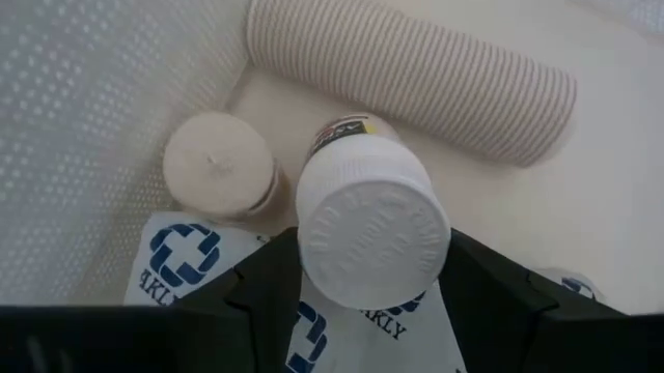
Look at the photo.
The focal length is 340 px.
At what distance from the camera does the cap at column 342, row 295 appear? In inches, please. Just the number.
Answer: 4
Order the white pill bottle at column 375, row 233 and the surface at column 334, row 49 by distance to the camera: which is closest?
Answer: white pill bottle at column 375, row 233
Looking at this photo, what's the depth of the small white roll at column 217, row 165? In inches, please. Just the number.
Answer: 6
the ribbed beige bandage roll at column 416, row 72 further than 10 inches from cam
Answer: No.
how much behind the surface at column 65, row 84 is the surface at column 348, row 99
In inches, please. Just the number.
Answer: 3
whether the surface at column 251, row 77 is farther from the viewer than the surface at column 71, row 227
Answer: Yes.
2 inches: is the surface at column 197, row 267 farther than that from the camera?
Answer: Yes.
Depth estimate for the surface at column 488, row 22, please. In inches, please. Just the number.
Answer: 8
